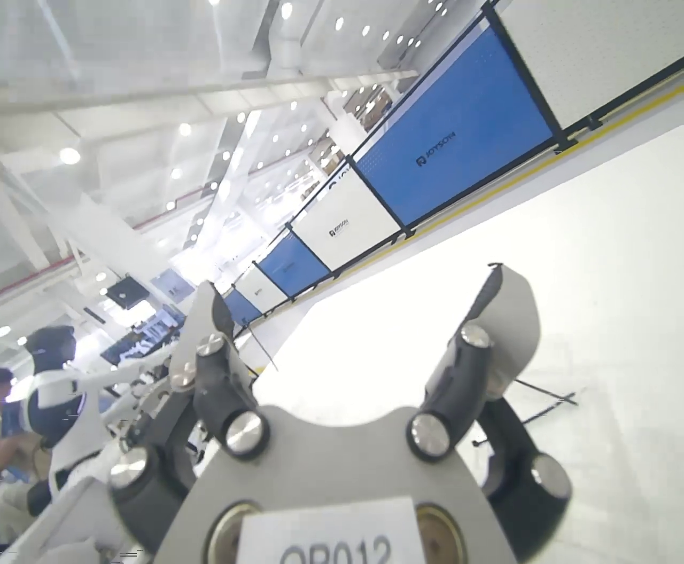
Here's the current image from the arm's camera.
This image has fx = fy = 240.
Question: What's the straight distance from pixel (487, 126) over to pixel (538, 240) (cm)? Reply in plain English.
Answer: A straight line from pixel (487, 126) to pixel (538, 240) would be 143.7 cm long.

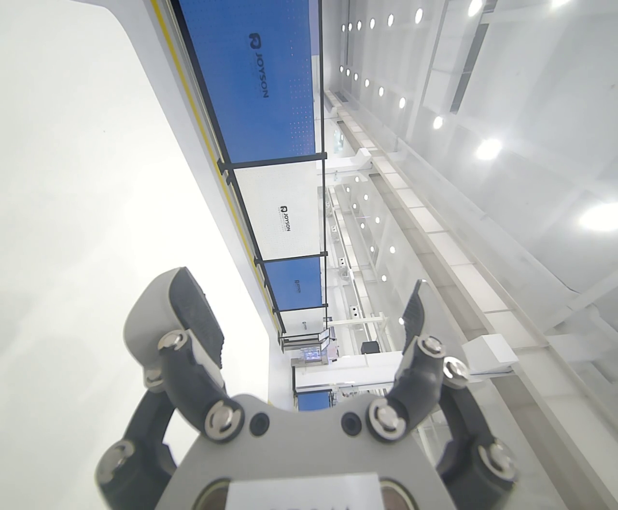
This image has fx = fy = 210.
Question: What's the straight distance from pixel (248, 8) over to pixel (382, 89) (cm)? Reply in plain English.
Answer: A straight line from pixel (248, 8) to pixel (382, 89) would be 603.9 cm long.

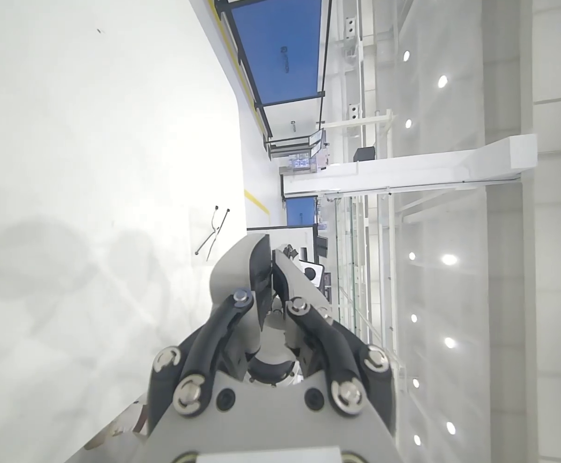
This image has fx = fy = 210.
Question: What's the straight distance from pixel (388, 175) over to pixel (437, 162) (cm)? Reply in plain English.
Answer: A straight line from pixel (388, 175) to pixel (437, 162) would be 57.4 cm long.

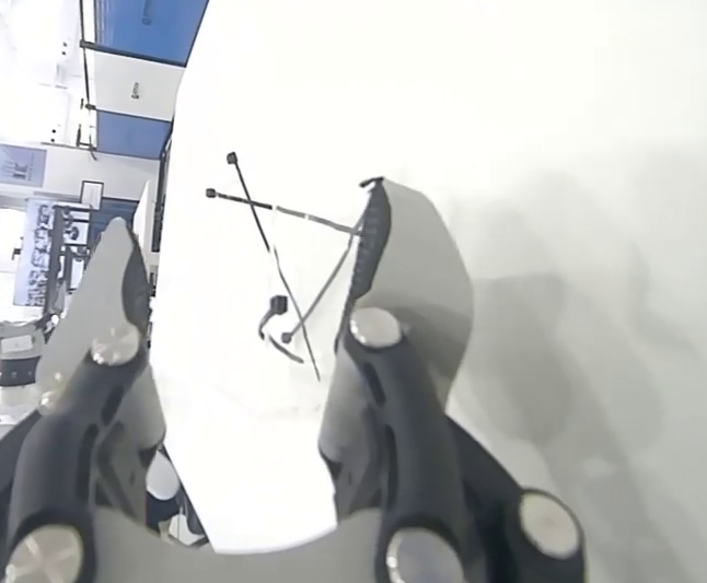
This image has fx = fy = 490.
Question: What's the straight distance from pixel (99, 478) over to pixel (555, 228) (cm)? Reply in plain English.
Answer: A straight line from pixel (99, 478) to pixel (555, 228) would be 10.1 cm long.

